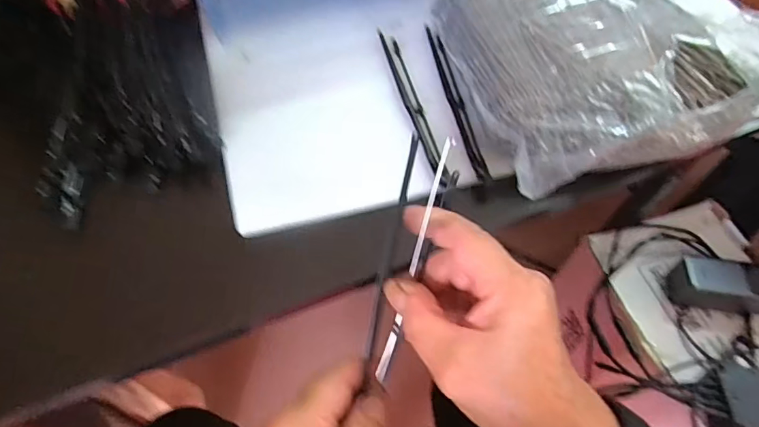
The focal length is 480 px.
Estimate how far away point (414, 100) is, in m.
0.40
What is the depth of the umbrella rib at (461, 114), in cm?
39.8
